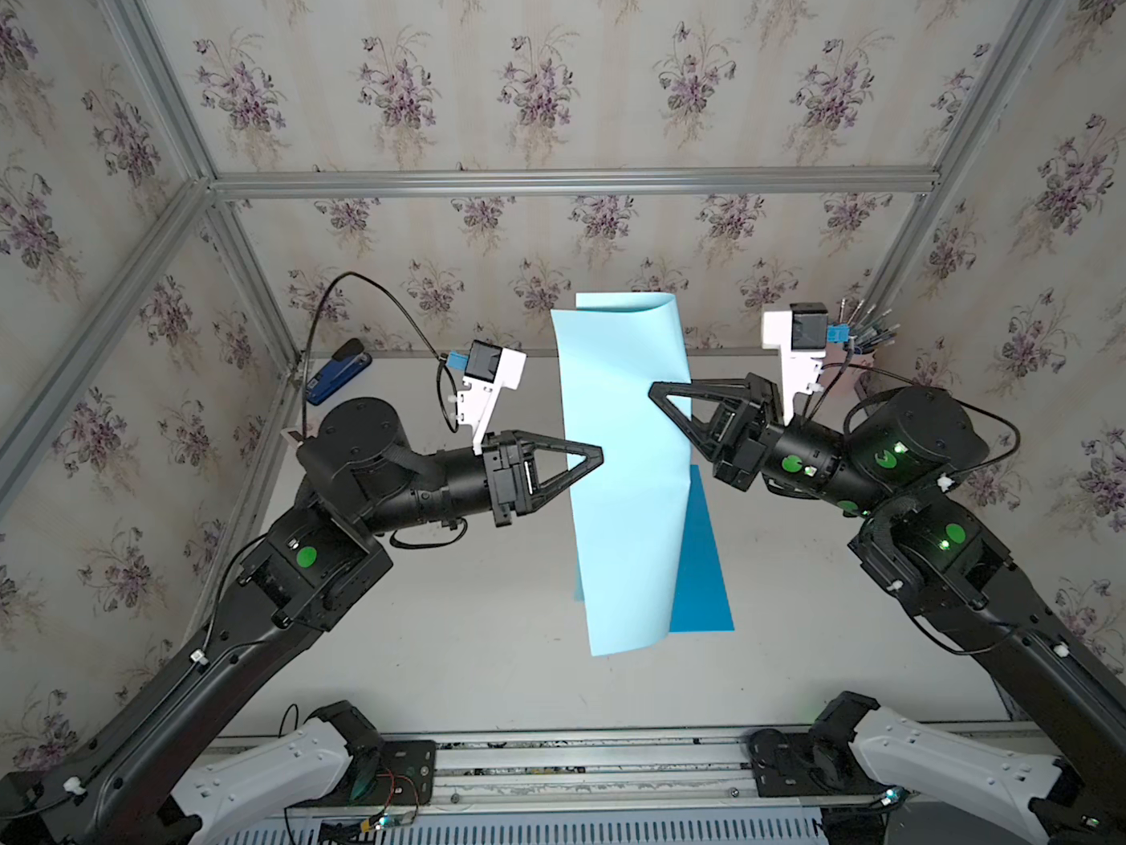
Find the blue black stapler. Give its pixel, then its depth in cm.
(351, 360), 116.9 cm
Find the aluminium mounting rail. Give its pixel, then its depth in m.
(709, 773), 0.761 m
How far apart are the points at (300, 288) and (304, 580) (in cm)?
86.1
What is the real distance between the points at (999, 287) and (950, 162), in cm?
21.7
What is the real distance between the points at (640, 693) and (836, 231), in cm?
86.3
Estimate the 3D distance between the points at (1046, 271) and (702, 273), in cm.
51.7
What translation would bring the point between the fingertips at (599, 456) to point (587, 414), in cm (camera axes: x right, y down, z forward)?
-1.1, -3.6, -0.7
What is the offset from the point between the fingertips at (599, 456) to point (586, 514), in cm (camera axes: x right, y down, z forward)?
-1.2, 5.0, -0.2
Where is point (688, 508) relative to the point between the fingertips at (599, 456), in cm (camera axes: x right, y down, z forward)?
7.9, 4.6, 1.1
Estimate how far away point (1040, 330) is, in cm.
81.6
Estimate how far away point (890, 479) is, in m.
0.42
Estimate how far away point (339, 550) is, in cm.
43.4
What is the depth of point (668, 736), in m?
0.78
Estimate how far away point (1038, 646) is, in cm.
41.0
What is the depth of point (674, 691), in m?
0.81
